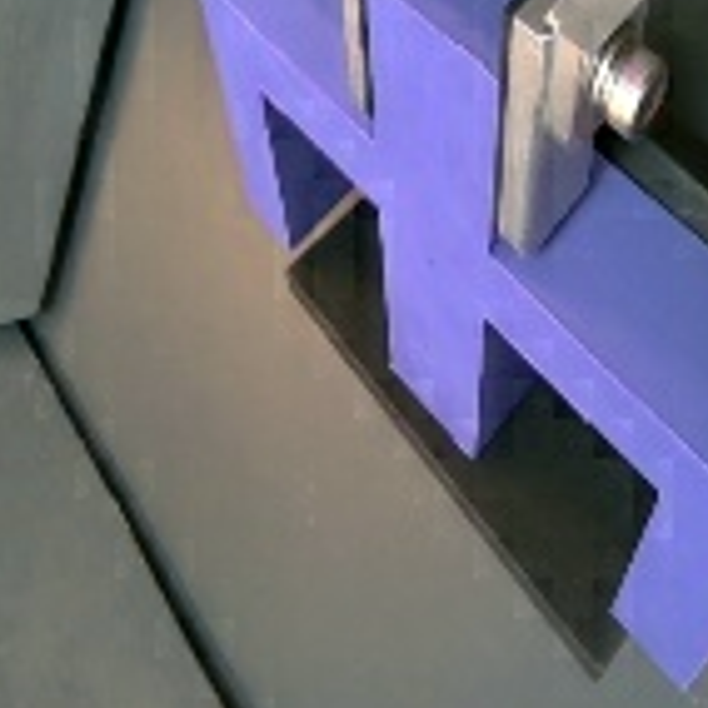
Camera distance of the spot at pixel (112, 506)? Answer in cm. Around 35.8 cm.
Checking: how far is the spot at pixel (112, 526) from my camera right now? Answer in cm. Around 35.4 cm.
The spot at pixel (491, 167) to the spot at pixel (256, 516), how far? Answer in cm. Around 19.8 cm.
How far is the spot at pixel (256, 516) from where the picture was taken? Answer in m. Around 0.307 m.
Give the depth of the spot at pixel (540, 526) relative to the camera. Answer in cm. Around 19.3 cm.
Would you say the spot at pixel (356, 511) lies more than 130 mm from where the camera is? Yes.
